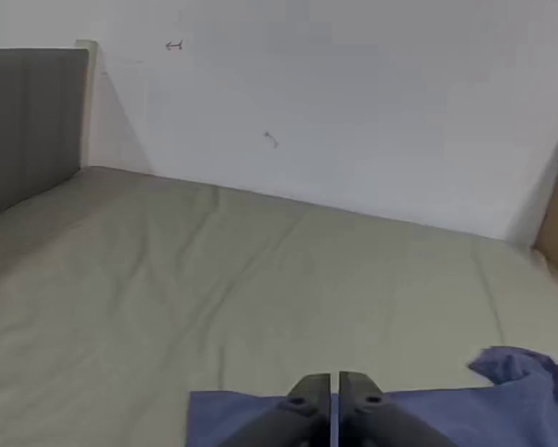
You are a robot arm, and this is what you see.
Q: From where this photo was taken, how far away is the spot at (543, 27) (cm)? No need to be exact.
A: 97 centimetres
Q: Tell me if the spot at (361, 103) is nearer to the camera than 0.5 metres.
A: No
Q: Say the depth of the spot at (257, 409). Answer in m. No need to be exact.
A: 0.46 metres
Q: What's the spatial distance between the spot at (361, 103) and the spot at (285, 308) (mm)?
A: 696 millimetres
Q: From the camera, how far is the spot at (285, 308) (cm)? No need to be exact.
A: 67 centimetres
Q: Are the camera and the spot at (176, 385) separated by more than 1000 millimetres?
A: No
